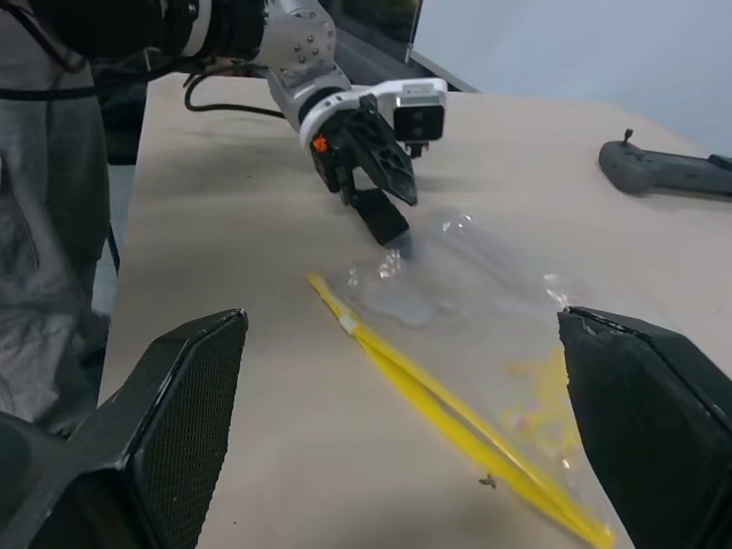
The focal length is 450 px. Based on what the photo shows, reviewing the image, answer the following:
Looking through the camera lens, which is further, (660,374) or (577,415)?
(577,415)

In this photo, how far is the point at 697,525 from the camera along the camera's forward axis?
6.1cm

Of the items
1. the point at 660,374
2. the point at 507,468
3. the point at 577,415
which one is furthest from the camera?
the point at 507,468

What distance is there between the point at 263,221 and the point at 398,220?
10.4 centimetres

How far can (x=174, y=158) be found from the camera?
1.319 ft

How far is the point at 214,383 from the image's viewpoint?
3.19 inches

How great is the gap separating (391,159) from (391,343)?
137 mm

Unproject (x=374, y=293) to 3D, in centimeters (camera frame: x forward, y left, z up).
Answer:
(29.9, -0.9, -1.0)

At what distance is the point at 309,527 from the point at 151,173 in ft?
1.035

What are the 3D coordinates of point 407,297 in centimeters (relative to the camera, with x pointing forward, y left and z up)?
(30.0, -3.1, -1.3)

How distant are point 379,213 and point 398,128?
0.075 metres

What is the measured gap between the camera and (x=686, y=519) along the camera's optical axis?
0.201 ft

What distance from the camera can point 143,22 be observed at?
25.1 centimetres

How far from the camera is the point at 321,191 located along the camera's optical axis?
38.9cm

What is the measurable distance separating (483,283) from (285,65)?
9.00 inches

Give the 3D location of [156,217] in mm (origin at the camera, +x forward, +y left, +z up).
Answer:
(332, 152, 45)

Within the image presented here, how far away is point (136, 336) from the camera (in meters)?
0.249

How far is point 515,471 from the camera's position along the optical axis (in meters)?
0.217

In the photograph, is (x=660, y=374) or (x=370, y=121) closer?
(x=660, y=374)

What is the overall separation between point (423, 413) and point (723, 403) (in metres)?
0.183

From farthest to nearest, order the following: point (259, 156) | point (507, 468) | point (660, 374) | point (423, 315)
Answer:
point (259, 156)
point (423, 315)
point (507, 468)
point (660, 374)

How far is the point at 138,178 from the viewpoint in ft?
1.212

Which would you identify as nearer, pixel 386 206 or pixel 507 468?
pixel 507 468
